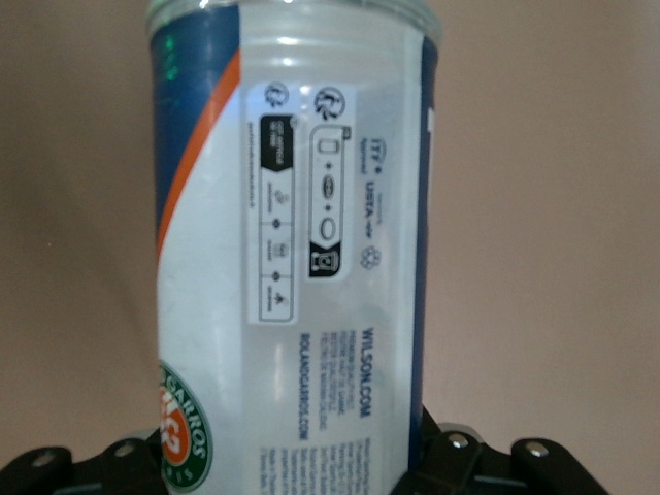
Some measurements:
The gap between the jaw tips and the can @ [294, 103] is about 12.3 cm.
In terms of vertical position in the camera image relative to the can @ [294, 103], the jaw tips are further down.
